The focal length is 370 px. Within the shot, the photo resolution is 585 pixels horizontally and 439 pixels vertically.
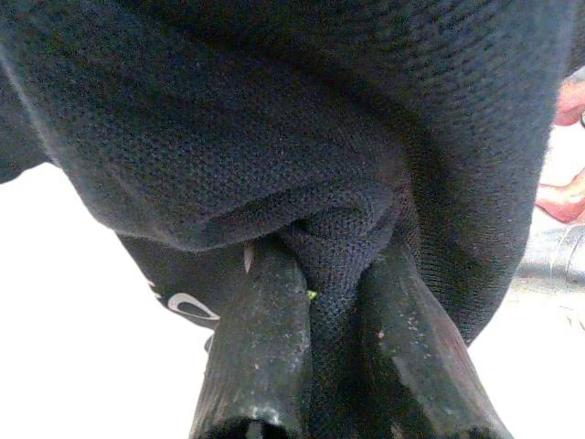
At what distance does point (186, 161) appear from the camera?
0.056 metres

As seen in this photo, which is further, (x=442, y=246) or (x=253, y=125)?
(x=442, y=246)

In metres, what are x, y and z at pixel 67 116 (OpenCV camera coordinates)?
(-0.035, -0.017, 0.055)

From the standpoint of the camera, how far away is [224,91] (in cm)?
5.6

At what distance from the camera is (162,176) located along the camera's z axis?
0.185ft

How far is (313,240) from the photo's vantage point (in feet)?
0.219

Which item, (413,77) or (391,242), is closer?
(413,77)

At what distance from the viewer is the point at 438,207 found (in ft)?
0.241

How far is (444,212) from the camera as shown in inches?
2.91

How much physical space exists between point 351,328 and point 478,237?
34mm

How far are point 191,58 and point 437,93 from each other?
3.6 centimetres

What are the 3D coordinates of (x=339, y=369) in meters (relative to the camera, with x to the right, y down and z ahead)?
(0.008, 0.027, 0.067)

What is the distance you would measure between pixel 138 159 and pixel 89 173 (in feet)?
0.039

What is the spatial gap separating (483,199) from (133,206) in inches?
2.49

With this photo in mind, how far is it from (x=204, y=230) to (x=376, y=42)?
4.1 centimetres

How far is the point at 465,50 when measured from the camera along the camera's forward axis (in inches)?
1.91

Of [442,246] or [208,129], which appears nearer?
[208,129]

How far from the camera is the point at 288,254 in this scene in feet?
0.236

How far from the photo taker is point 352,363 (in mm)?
67

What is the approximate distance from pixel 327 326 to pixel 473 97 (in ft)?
0.146

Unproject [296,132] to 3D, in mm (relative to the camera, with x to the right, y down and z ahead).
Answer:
(1, -15, 59)
